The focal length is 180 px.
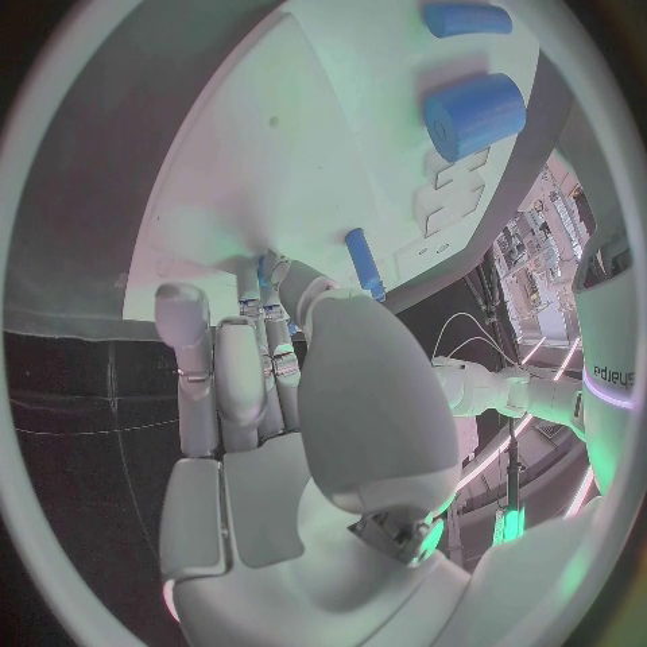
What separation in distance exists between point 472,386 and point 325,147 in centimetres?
45.1

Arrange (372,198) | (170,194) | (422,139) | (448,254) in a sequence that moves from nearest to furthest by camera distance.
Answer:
(170,194), (422,139), (372,198), (448,254)

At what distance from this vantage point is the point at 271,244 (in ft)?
0.396

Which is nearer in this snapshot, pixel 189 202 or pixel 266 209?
pixel 189 202

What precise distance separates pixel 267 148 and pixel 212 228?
4.8 centimetres

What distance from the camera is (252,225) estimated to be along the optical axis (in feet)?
0.327

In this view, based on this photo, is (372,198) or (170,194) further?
(372,198)

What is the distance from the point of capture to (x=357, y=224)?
139 mm

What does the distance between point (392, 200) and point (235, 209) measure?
117 millimetres

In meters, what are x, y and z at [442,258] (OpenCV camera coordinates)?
(0.241, -0.099, 0.291)

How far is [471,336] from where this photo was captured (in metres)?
0.616

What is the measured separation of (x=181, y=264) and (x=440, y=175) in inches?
7.99

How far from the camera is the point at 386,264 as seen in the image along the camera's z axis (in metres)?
0.232

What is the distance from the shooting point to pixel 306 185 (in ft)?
0.299

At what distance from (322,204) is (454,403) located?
0.391 meters

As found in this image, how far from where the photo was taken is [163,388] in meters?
0.499

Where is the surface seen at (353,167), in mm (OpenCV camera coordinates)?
(22, -74, 92)

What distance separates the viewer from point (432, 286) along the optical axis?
52.2 cm

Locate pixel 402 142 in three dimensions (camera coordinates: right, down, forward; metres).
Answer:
(0.052, -0.088, 0.083)

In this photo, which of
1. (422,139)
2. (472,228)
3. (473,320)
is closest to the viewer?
(422,139)

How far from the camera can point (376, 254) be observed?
0.198 meters

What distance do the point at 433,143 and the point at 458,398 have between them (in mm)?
384
